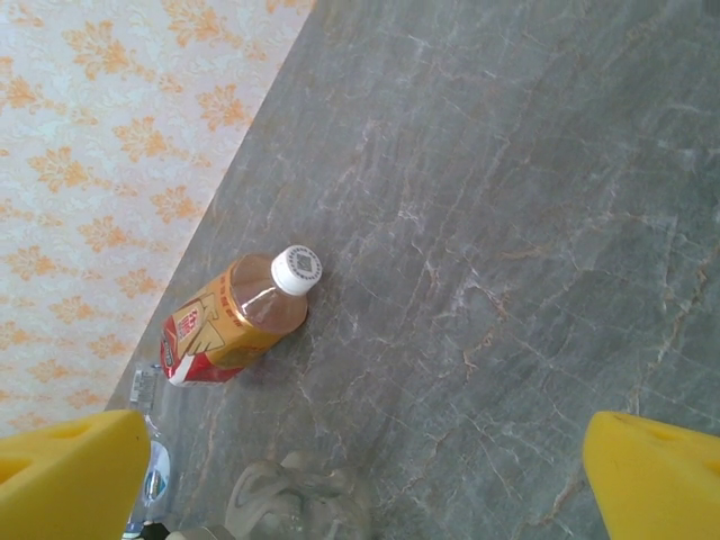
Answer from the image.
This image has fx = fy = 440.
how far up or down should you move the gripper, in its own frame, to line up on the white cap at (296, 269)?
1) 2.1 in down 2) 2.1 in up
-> 1
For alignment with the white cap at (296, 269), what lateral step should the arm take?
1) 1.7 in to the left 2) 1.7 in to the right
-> 1
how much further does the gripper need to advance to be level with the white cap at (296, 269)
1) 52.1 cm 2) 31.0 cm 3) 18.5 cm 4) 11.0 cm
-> 3
